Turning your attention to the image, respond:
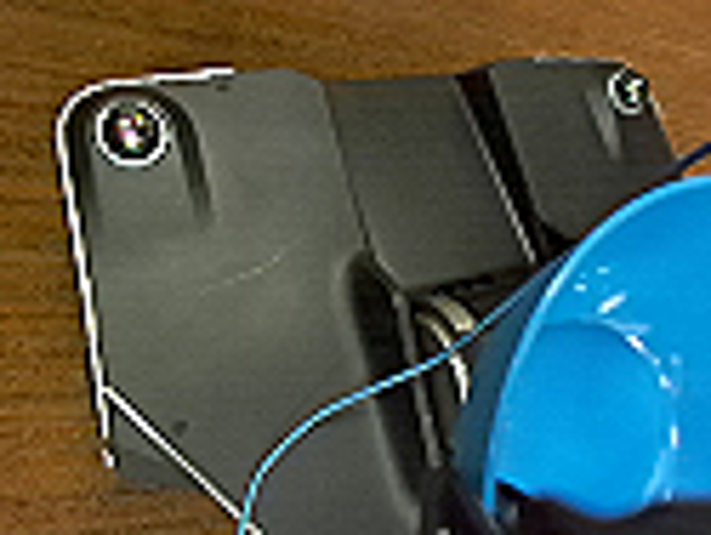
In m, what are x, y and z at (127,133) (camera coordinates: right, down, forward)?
(-0.183, -0.108, 0.423)

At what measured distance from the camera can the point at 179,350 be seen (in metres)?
0.403

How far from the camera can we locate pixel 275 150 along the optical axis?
465mm

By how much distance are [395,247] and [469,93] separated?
8.53 inches

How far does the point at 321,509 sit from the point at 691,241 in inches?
14.00

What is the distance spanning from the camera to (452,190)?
0.543 metres

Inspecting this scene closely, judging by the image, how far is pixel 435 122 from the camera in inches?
22.40

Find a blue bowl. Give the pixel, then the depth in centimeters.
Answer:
(696, 355), 19.0 centimeters

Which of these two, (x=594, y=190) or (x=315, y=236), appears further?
(x=594, y=190)

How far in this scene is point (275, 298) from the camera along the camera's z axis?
429 millimetres

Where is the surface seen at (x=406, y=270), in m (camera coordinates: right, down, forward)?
(0.050, 0.003, 0.496)

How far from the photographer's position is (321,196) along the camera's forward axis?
0.463 m

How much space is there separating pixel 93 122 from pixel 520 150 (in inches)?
15.85

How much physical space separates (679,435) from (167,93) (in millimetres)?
439

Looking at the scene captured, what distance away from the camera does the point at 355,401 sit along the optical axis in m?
0.433

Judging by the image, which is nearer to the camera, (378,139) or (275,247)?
(275,247)

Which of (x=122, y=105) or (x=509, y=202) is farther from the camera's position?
(x=509, y=202)

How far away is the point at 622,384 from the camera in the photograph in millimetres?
198
